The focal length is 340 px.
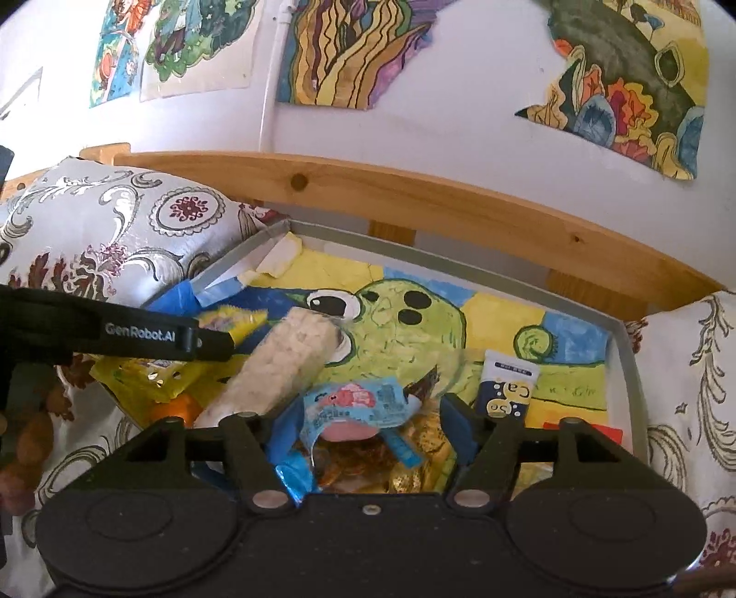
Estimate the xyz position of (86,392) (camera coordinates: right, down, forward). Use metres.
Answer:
(-0.224, 0.058, 0.196)

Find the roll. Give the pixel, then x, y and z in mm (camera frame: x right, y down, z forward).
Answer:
(280, 368), at (-54, 30, 197)

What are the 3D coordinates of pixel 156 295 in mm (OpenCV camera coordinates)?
(-182, -19, 250)

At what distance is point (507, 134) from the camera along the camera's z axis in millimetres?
308

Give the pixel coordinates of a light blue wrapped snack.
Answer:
[354, 405]

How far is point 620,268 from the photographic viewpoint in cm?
26.3

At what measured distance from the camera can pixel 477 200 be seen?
0.950 feet

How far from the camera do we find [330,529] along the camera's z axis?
4.9 centimetres

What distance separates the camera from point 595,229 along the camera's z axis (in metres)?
0.261

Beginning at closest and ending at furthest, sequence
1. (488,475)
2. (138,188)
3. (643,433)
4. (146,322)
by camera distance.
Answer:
(488,475), (146,322), (643,433), (138,188)

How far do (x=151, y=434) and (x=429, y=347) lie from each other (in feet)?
0.688

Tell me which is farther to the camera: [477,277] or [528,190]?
[528,190]

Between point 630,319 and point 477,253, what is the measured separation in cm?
17.7

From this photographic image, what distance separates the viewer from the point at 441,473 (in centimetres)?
17.3

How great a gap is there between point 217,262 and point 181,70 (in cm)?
38.4

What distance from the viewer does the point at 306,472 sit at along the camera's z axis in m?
0.138

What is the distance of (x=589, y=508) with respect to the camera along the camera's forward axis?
46mm

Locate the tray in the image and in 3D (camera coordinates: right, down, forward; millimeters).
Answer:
(620, 350), at (205, 27, 229)

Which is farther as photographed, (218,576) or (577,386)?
(577,386)

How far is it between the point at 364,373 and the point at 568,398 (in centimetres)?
15.2
